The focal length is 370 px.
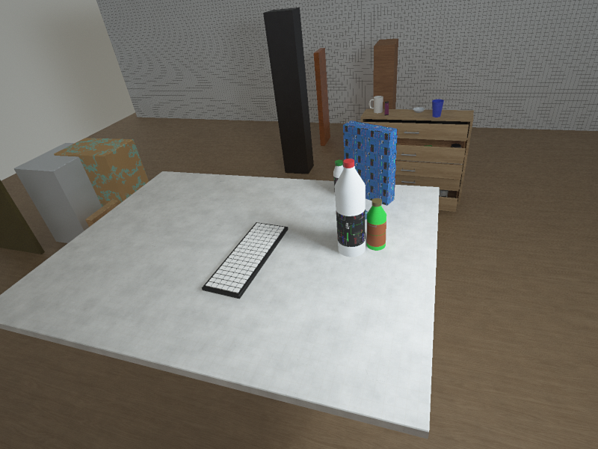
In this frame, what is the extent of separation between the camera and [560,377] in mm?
1716

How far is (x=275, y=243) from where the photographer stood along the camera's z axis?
4.137 ft

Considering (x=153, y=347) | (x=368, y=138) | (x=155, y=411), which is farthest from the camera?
(x=155, y=411)

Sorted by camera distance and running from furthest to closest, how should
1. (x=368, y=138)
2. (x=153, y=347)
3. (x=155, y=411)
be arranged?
(x=155, y=411) > (x=368, y=138) > (x=153, y=347)

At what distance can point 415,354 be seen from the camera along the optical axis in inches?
34.21

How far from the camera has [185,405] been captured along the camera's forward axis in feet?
5.89

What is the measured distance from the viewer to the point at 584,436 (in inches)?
59.18

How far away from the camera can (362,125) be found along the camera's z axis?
4.399 feet

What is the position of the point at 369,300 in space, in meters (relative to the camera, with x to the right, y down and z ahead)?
(0.194, 0.208, 1.023)

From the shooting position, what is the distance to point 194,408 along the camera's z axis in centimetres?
177.9

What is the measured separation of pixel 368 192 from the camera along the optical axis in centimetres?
143.8

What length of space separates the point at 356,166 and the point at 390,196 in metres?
0.17

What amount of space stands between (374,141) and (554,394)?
140.2 cm

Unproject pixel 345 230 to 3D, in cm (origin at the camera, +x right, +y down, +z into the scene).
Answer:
(14.1, 1.7, 112.9)

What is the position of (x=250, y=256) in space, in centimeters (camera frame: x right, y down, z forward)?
(-15.7, 10.3, 121.2)

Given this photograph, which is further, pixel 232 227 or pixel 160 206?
pixel 160 206

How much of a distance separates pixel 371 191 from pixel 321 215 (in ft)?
0.70

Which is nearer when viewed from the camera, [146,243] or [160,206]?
[146,243]

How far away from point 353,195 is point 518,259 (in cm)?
185.1

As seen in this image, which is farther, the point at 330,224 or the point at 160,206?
the point at 160,206

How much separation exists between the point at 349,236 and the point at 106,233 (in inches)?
37.79

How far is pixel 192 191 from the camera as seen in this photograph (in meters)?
1.67

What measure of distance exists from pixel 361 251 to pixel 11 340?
7.582 ft
